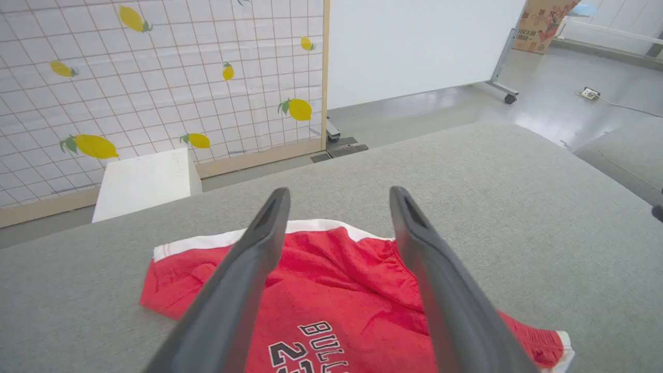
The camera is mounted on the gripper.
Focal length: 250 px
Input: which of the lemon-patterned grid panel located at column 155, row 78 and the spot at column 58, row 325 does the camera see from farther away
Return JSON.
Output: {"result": "lemon-patterned grid panel located at column 155, row 78"}
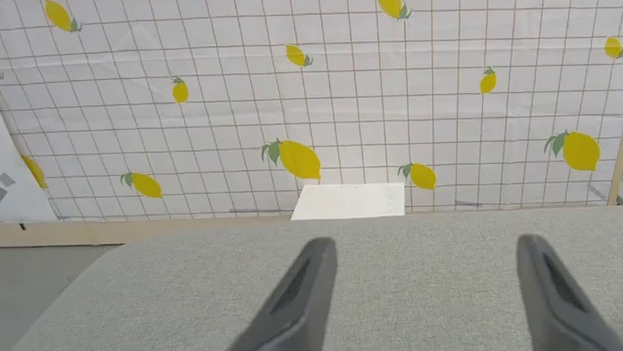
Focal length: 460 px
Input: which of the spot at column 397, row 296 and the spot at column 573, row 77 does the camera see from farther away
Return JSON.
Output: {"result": "spot at column 573, row 77"}
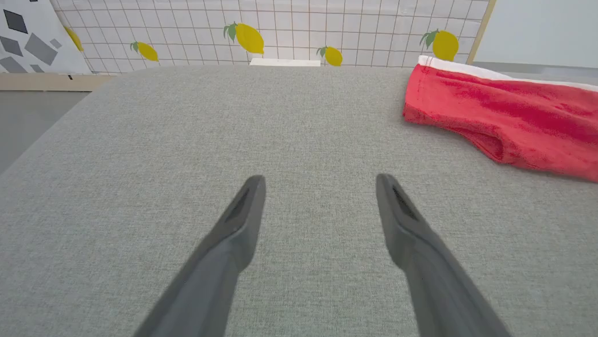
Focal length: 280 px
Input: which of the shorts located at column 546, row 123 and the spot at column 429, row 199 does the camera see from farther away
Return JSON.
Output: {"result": "shorts located at column 546, row 123"}
